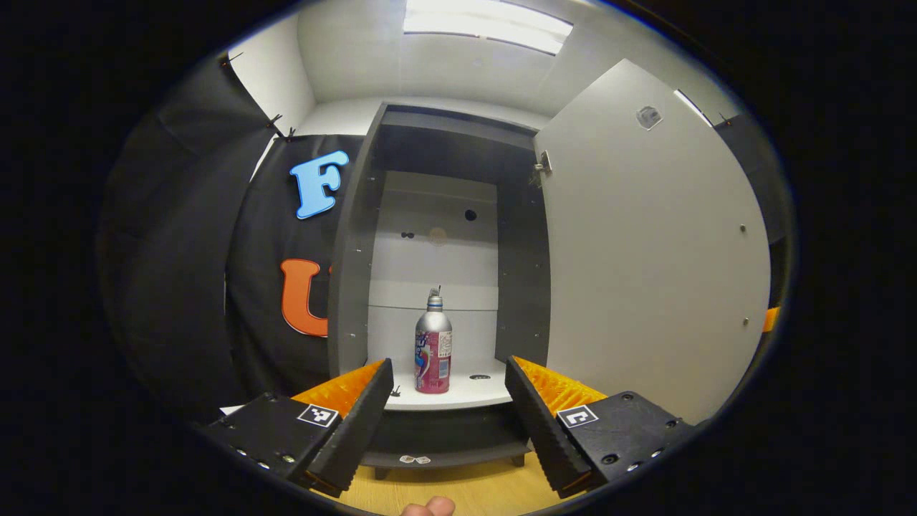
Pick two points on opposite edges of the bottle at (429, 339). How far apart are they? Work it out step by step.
True size ≈ 5.6 cm
Edges: (414, 339), (451, 341)
Apparent size = sqrt((451 - 414)^2 + (341 - 339)^2) = 37 px
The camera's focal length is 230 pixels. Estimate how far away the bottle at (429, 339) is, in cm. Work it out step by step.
Depth = focal length * true size / apparent size = 230 * 5.6 / 37 = 34.8 cm
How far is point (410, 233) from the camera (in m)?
0.573
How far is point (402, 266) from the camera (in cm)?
54.6
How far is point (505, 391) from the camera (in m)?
0.331
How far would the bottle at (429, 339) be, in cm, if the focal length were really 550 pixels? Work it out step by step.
Depth = focal length * true size / apparent size = 550 * 5.6 / 37 = 83.2 cm
